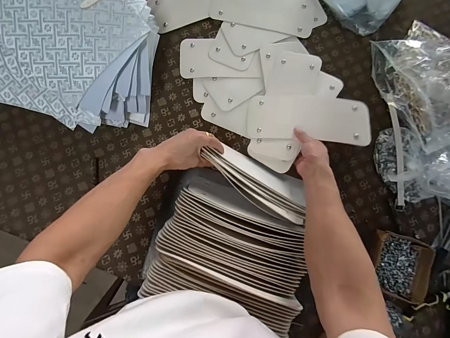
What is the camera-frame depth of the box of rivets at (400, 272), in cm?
58.8
